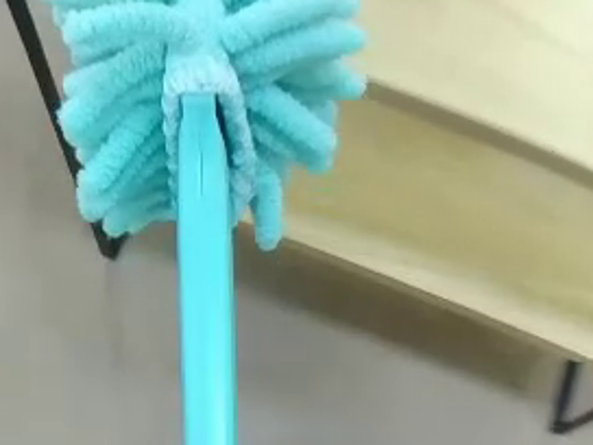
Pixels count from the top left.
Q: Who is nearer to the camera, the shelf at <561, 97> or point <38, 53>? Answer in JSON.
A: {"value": "shelf at <561, 97>"}
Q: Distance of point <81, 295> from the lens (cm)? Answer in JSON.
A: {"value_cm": 62.0}
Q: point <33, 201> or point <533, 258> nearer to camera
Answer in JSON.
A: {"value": "point <533, 258>"}
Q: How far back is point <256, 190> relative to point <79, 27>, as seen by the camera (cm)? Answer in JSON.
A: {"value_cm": 2.9}
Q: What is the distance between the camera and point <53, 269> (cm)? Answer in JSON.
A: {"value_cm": 62.5}
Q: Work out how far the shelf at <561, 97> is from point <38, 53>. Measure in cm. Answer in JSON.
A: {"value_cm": 25.1}
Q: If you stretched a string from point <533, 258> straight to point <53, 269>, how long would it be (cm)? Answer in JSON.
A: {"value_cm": 37.7}
